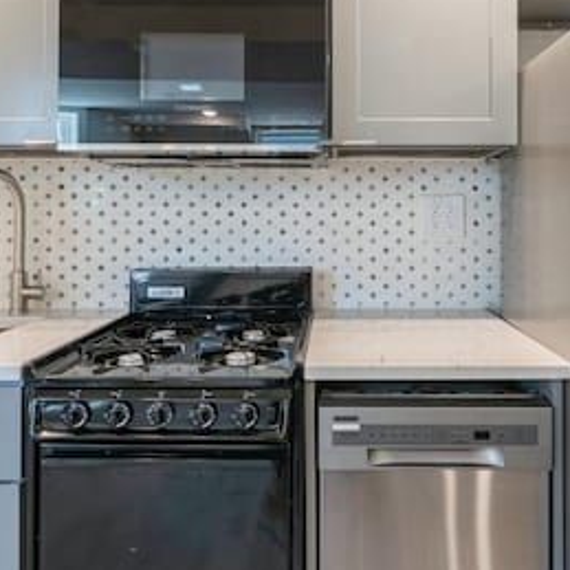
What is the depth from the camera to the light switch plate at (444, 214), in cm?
206.4
